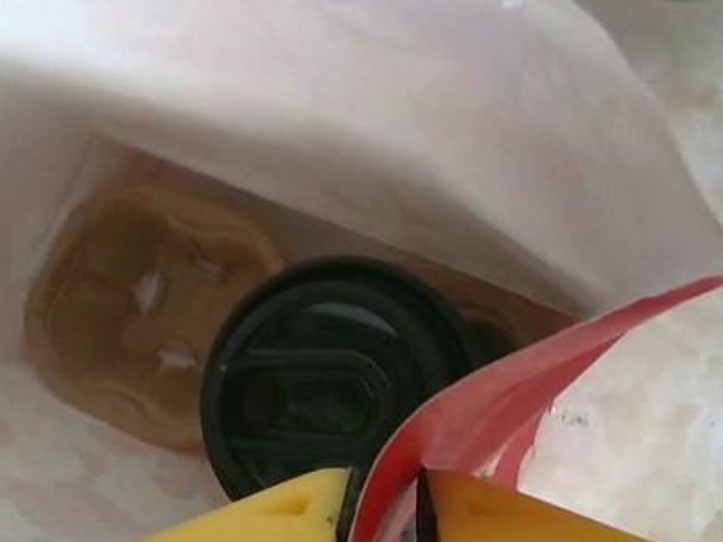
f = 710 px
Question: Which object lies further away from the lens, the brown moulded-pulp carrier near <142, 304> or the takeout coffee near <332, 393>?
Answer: the brown moulded-pulp carrier

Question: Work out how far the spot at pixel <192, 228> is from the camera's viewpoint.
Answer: 282mm

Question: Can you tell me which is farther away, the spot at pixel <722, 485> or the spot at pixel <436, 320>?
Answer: the spot at pixel <722, 485>

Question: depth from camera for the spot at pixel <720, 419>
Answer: 297mm

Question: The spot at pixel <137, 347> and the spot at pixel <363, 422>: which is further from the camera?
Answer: the spot at pixel <137, 347>

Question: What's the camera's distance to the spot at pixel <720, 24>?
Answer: 300mm

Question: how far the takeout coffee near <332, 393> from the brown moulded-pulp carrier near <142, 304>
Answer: 133mm

